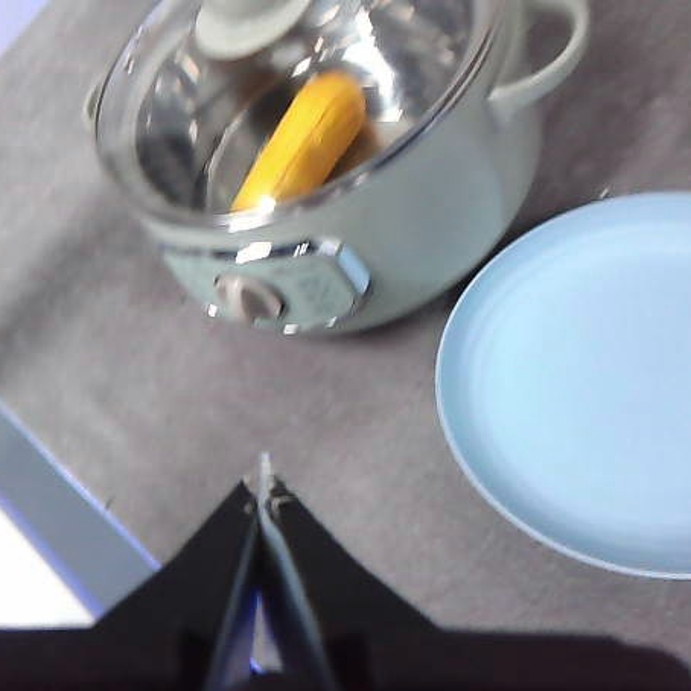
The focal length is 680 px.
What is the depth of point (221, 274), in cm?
35.7
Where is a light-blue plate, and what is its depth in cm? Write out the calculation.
Position in the image: (614, 379)
Edge pixels: (585, 206), (585, 562)
Apparent size = 562 - 206 = 356 px
Physical size: about 19.2 cm
Distance = focal length * physical size / apparent size = 680 * 19.2 / 356 = 36.7 cm
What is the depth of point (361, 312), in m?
0.380
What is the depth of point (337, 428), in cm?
41.9
